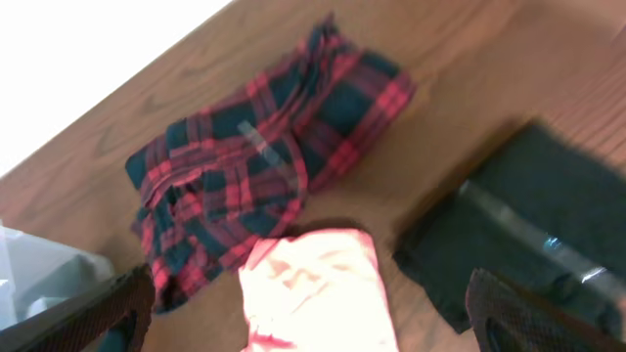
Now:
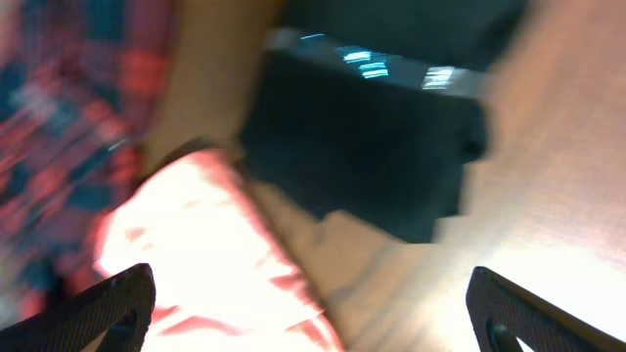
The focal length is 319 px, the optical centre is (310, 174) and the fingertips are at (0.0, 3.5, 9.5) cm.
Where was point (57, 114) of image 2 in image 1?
[272, 154]
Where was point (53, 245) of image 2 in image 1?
[207, 241]
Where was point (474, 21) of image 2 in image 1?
out of view
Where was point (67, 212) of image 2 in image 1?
[236, 224]
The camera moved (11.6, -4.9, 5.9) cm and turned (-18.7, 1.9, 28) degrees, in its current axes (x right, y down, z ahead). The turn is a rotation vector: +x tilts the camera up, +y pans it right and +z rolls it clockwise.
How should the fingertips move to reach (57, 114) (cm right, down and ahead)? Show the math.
Same point in image 1: (272, 154)
Lens distortion: small
Without the rotation = (272, 154) rotated by (18.7, -1.9, -28) degrees = (227, 73)
Shift in x = 227 - 57 = 170 px
Pixels from centre = 227 - 310 = -83 px
Depth = (focal length × move right - pixels from centre × move ahead) / shift = (319 × 11.6 - (-83) × 5.9) / 170 = (3700.4 - (-489.7)) / 170 = 4190.1 / 170 = 24.6 cm
Right of the camera ≈ -19.8 cm
Down from the camera ≈ -4.7 cm
Offset = (right, down, depth) - fingertips = (-19.8, -4.7, 24.6) - (0.0, 3.5, 9.5) = (-19.8, -8.2, 15.1) cm
Between the fingers? no
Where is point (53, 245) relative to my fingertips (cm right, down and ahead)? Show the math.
Same point in image 1: (207, 241)
Lens distortion: small
Without the rotation = (207, 241) rotated by (18.7, -1.9, -28) degrees = (218, 182)
Shift in x = 218 - 53 = 165 px
Pixels from centre = 218 - 310 = -92 px
Depth = (focal length × move right - pixels from centre × move ahead) / shift = (319 × 11.6 - (-92) × 5.9) / 165 = (3700.4 - (-542.8)) / 165 = 4243.2 / 165 = 25.7 cm
Right of the camera ≈ -21.0 cm
Down from the camera ≈ 5.8 cm
Offset = (right, down, depth) - fingertips = (-21.0, 5.8, 25.7) - (0.0, 3.5, 9.5) = (-21.0, 2.3, 16.2) cm
Between the fingers? no
